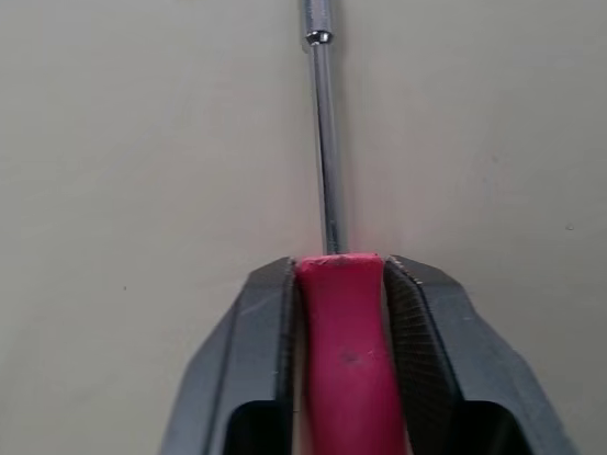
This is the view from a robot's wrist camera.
**Say how far the screwdriver seen at (346, 391) is from the point at (404, 320). In metres, please.**
0.02

**Quick one: depth of the point at (495, 198)? In metres, please.**
0.10

**The point at (339, 345) and the point at (246, 94): distance? In metres, please.**
0.07

**How far off is the point at (403, 248) from whoever took this picture? In metres, please.**
0.10

**So how far is the point at (188, 157) from the point at (403, 248)? In metres, please.**
0.06

**the depth at the screwdriver seen at (346, 391)? In metres, please.**
0.08

